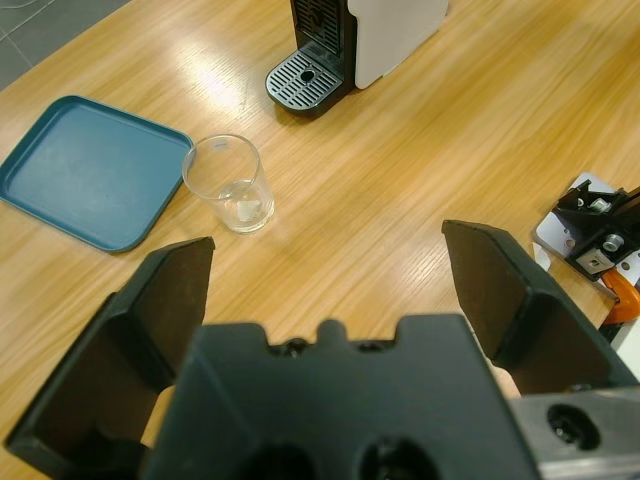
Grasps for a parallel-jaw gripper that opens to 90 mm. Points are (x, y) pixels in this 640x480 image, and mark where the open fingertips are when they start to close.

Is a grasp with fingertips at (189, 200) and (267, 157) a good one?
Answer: Yes

